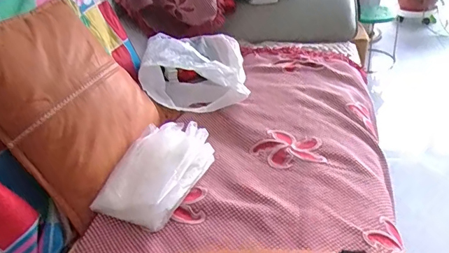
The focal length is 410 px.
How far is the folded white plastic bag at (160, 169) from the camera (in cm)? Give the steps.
Opposite edges: (195, 121), (120, 219)
True span ≈ 23.9 cm
Span in pixels = sqrt((195 - 120)^2 + (219 - 121)^2) = 123 px
Depth = focal length * true span / span in pixels = 410 * 23.9 / 123 = 79.7 cm
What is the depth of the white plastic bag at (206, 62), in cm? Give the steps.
Opposite edges: (138, 74), (246, 74)
True span ≈ 29.1 cm
Span in pixels = 246 - 138 = 108 px
Depth = focal length * true span / span in pixels = 410 * 29.1 / 108 = 110.5 cm
